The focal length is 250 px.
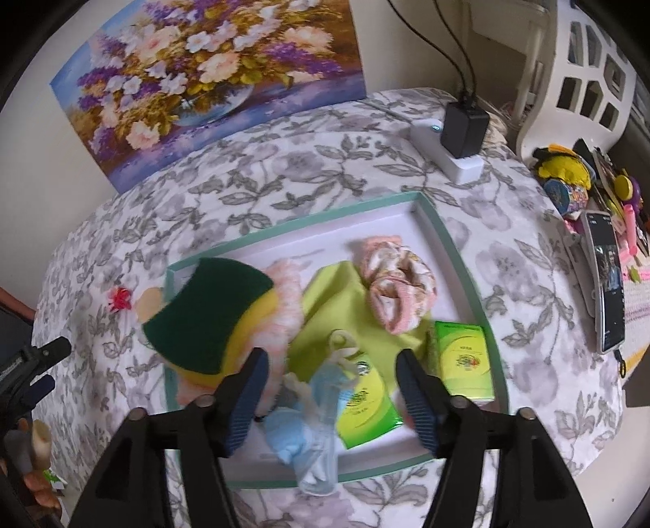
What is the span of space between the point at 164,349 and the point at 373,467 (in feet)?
0.592

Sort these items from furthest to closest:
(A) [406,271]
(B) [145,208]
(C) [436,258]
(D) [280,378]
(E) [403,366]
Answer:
1. (B) [145,208]
2. (C) [436,258]
3. (A) [406,271]
4. (D) [280,378]
5. (E) [403,366]

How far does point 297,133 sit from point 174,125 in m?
0.254

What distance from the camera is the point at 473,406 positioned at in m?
0.069

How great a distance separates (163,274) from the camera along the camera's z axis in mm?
281

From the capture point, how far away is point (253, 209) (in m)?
0.294

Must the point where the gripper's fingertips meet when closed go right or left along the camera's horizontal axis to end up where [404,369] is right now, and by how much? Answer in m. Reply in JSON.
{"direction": "right", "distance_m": 0.031}

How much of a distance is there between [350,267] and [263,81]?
1.241 ft

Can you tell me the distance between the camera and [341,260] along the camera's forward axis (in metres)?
0.242

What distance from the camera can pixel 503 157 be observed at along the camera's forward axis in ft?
0.909

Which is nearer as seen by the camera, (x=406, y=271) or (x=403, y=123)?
(x=406, y=271)

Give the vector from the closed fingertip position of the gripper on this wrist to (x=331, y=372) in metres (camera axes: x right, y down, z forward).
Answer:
(0.000, 0.021, 0.031)

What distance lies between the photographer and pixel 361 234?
25.1 centimetres

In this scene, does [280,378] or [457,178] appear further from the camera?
[457,178]

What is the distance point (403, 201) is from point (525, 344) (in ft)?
0.625

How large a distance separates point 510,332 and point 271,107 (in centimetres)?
49.7

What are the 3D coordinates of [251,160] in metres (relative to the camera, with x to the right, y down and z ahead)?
(-0.120, -0.195, 0.338)

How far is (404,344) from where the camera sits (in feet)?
0.602

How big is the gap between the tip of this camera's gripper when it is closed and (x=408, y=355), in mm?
44

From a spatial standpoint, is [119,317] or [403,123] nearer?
[119,317]

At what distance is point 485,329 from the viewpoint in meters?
0.174

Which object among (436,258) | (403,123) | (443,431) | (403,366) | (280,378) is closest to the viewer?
(443,431)

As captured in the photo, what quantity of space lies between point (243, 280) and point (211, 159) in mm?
323

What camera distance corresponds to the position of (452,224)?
0.244m

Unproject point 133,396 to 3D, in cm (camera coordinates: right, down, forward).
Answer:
(-24.8, 13.9, 22.0)

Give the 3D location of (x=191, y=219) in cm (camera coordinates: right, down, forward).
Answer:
(-19.8, -9.5, 31.0)

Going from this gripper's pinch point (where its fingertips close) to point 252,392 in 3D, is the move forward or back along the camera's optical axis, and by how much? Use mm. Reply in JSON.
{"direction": "back", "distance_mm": 40}
